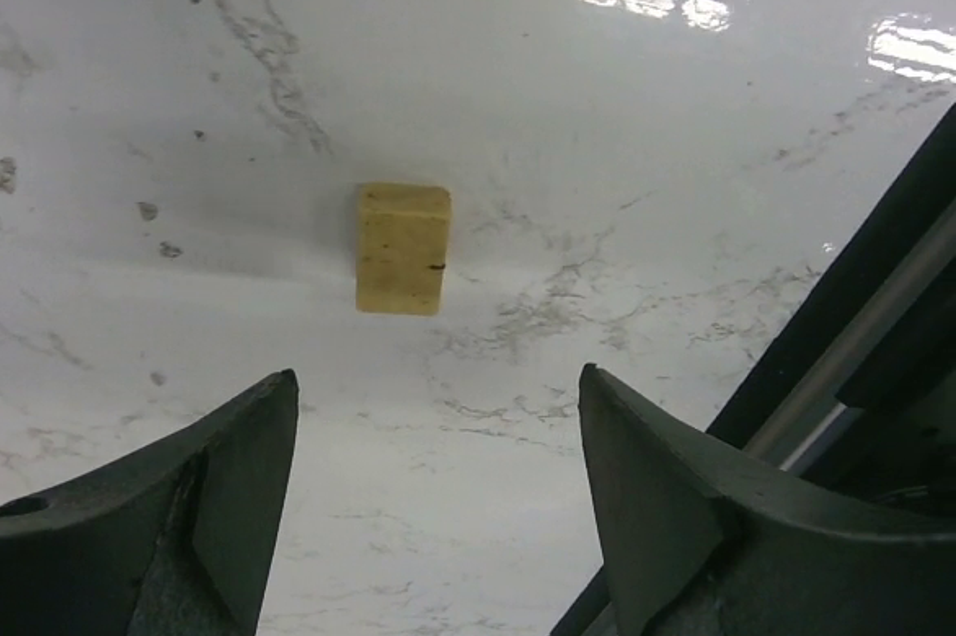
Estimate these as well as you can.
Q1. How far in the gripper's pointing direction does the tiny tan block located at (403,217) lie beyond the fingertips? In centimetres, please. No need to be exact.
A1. ~3cm.

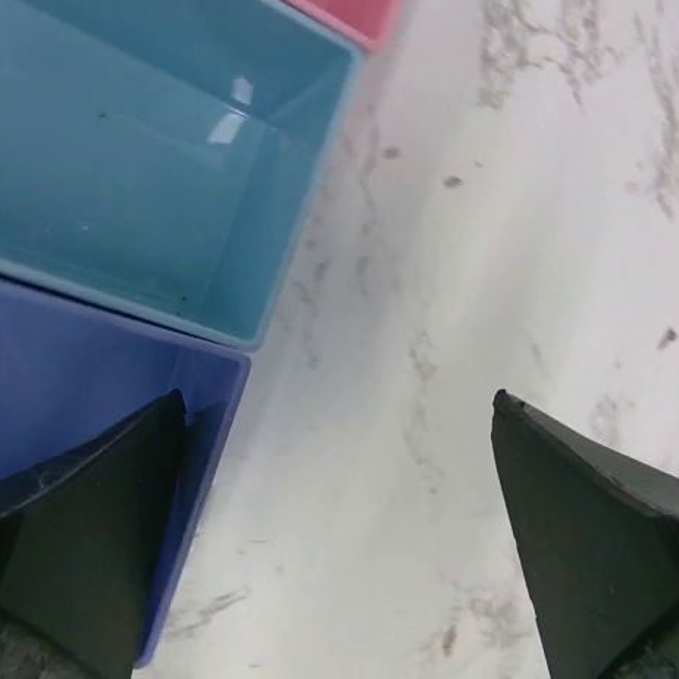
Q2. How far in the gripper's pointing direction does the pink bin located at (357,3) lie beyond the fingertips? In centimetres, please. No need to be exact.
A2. ~14cm.

